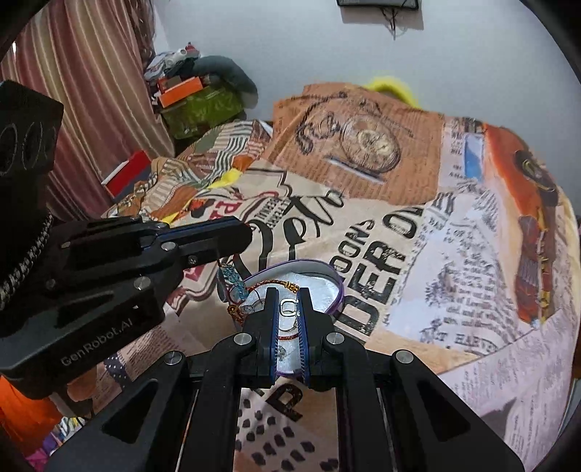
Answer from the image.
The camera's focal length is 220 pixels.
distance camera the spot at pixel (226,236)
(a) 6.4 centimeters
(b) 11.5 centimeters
b
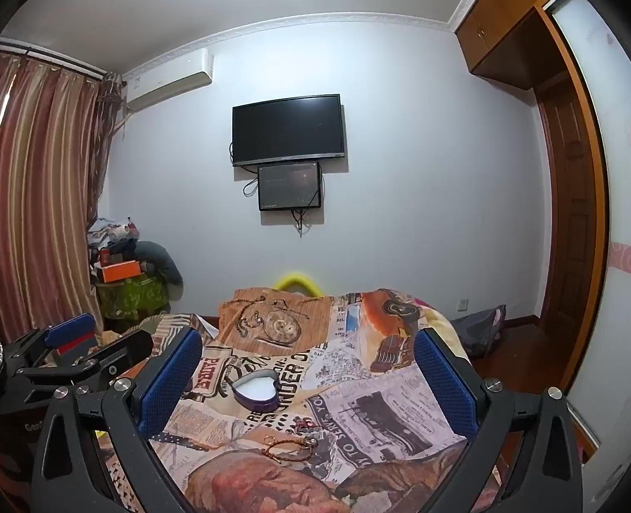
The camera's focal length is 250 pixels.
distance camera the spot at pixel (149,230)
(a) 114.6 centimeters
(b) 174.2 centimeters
b
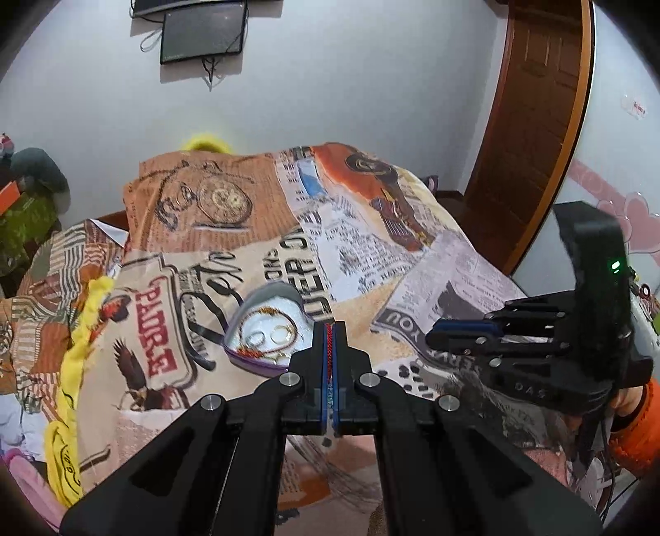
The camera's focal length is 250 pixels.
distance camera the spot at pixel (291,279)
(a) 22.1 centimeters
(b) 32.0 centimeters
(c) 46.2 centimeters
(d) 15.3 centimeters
b
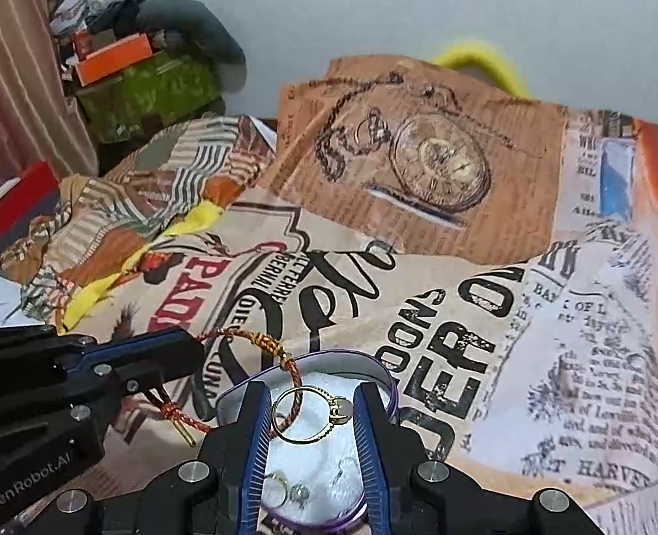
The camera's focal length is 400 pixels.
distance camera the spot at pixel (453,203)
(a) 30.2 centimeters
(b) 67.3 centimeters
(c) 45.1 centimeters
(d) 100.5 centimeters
c
